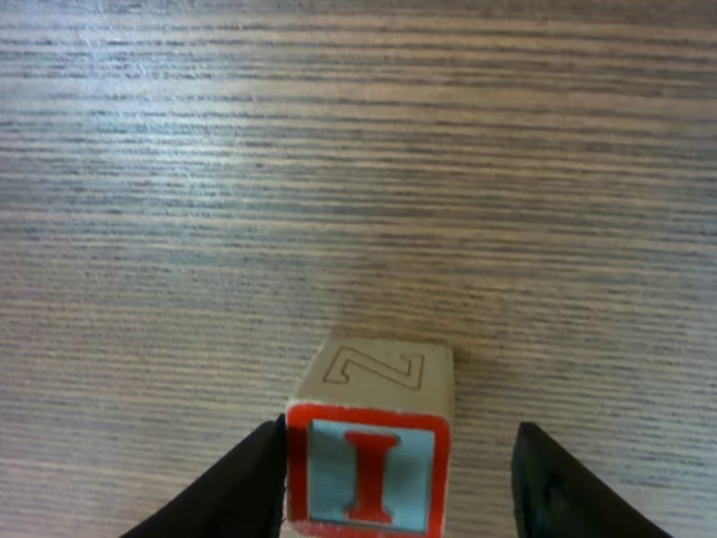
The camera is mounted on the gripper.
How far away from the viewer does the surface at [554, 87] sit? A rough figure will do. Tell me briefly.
Close to 9 cm.
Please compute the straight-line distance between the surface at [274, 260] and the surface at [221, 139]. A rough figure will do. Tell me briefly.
Just about 3 cm.
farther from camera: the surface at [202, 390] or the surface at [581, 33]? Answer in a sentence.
The surface at [202, 390] is the more distant one.
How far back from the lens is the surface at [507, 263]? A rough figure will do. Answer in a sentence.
It's 10 cm away.
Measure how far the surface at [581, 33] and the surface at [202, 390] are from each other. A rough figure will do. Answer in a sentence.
That's roughly 12 cm.
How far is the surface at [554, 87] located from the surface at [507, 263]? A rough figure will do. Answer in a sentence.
They're about 4 cm apart.
